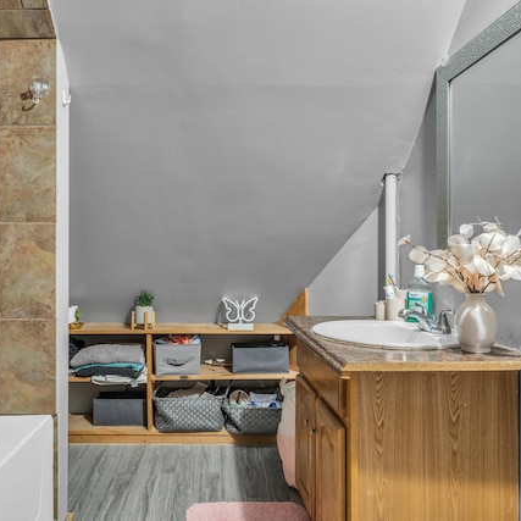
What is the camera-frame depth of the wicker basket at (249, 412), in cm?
279.3
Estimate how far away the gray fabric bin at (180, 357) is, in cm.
285.7
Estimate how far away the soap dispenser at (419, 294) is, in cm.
187.8
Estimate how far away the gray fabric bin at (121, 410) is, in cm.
289.3
